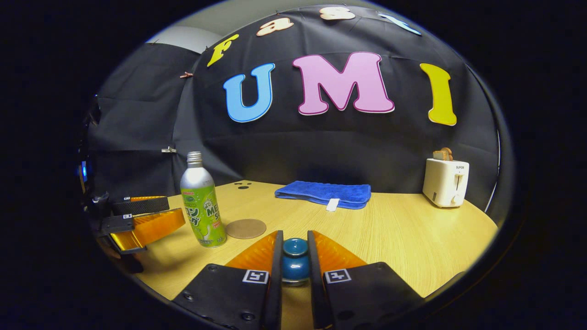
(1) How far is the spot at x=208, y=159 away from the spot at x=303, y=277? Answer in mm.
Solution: My estimate is 1082 mm.
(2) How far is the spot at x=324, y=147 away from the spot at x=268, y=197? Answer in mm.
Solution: My estimate is 321 mm.
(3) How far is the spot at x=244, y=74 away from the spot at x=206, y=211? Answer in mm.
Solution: My estimate is 813 mm.
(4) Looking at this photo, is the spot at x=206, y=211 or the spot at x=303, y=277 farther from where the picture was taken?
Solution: The spot at x=206, y=211, by depth.
